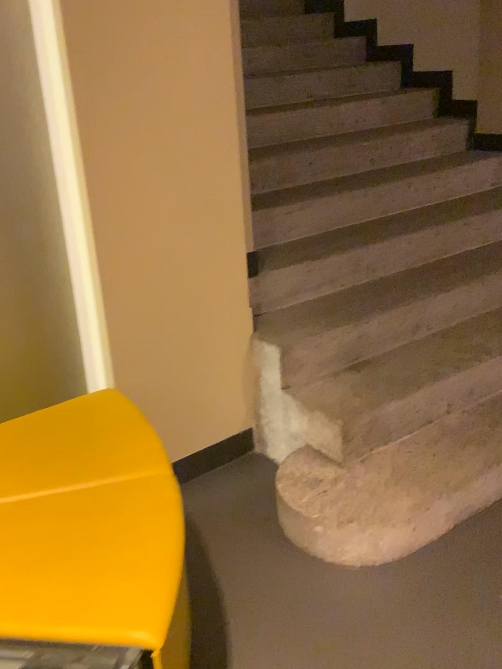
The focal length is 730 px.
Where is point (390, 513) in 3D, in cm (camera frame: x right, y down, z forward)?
(40, 51, 213)

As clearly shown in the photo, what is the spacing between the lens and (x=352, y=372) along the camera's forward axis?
8.40ft

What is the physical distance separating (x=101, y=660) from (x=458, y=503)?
4.14 ft

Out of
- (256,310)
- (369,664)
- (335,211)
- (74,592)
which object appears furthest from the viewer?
(335,211)

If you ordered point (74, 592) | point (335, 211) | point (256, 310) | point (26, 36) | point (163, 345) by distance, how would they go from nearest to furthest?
point (74, 592)
point (26, 36)
point (163, 345)
point (256, 310)
point (335, 211)

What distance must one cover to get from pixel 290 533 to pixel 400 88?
2949 mm

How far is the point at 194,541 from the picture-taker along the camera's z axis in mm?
2253

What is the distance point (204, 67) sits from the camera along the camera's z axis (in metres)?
2.18

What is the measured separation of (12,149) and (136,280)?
0.52 m

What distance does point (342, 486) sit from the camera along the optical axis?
225cm

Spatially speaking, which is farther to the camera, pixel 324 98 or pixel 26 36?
pixel 324 98

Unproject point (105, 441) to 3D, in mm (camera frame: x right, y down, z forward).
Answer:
(-364, 266, 1835)

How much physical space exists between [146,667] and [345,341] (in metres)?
1.54

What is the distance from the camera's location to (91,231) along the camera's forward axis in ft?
6.94

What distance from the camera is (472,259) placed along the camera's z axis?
3.26 meters

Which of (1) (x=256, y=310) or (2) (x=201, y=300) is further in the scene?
(1) (x=256, y=310)

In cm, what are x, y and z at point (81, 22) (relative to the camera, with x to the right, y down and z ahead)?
(-46, -84, 191)

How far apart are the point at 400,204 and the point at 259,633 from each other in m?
2.15

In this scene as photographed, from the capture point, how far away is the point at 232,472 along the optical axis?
8.61 ft

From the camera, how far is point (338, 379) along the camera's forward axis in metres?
2.52

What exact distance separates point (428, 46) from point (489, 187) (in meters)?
1.07

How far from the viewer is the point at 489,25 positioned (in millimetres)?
3766

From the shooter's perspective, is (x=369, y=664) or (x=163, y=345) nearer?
(x=369, y=664)
